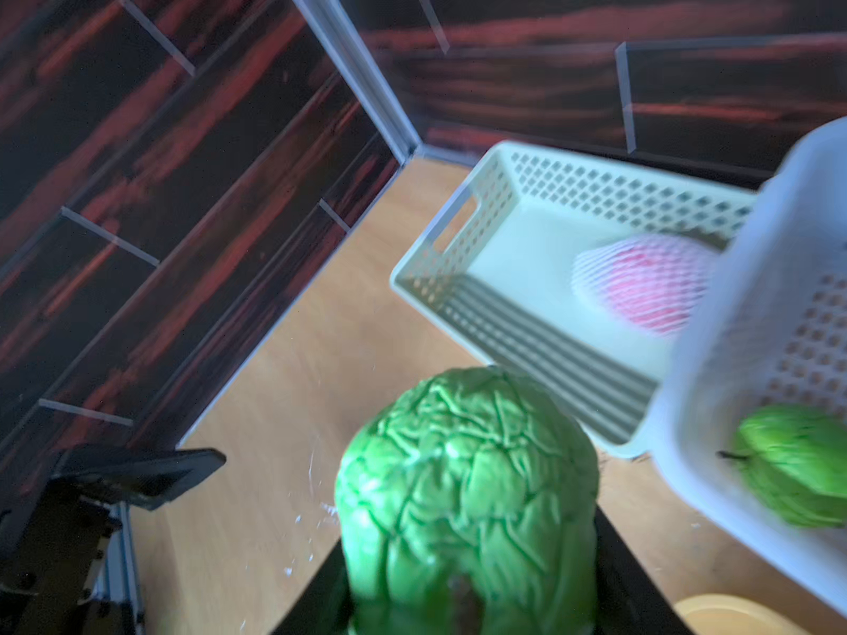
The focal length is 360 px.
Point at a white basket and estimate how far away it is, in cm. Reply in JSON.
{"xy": [829, 320], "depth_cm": 27.2}
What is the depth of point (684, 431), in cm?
20.4
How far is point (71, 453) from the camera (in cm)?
21.1
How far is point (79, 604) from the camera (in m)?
0.196
